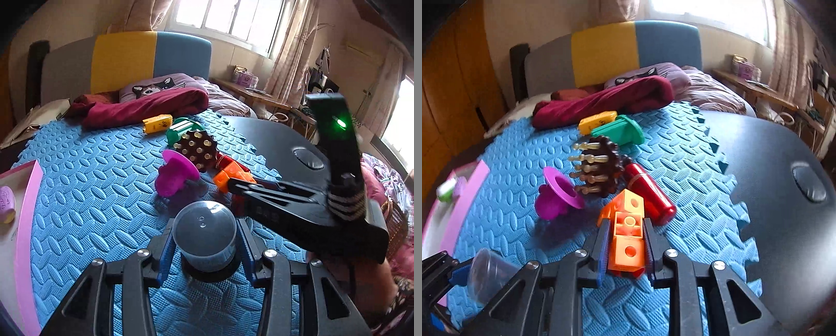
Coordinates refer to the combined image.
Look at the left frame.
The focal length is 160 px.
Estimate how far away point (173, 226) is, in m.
0.106
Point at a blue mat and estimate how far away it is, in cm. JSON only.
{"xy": [85, 186], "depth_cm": 17.1}
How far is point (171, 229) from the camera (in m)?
0.105
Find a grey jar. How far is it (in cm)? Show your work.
Position in the image: (204, 234)
Edges: (172, 235), (236, 237)
Apparent size = sqrt((236 - 172)**2 + (237 - 235)**2) = 64 px
True size ~ 4.3 cm
Distance from the camera = focal length * true size / apparent size = 160 * 4.3 / 64 = 10.8 cm
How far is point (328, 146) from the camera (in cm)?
7.3
